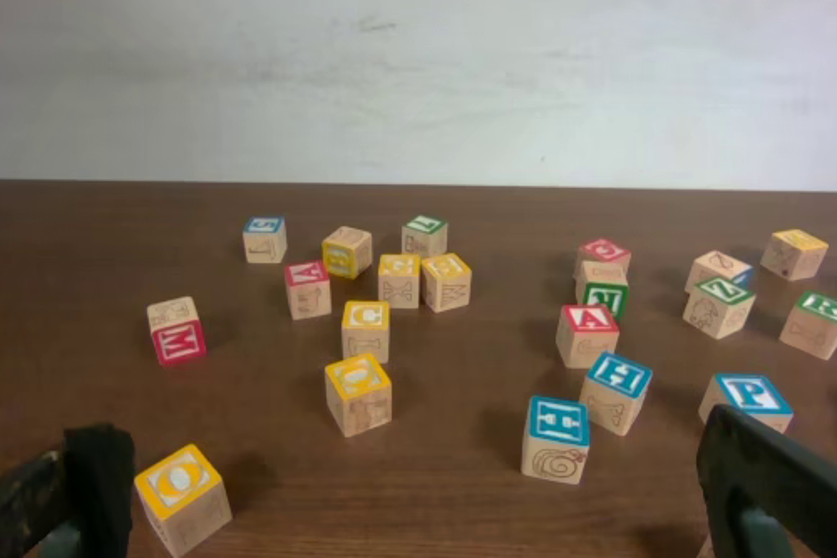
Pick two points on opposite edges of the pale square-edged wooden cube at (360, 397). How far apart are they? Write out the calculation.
True size ≈ 4.2 cm
Opposite edges: (347, 358), (371, 428)
Size in the image = √((371 - 347)² + (428 - 358)²) = 74 px
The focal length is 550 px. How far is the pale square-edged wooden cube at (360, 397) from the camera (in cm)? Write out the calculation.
Depth = focal length · true size / size in the image = 550 · 4.2 / 74 = 31.2 cm
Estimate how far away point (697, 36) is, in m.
0.536
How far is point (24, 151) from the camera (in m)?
0.621
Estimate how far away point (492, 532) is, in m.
0.261
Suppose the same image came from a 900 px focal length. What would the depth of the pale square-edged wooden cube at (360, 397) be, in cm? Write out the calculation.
Depth = focal length · true size / size in the image = 900 · 4.2 / 74 = 51.1 cm
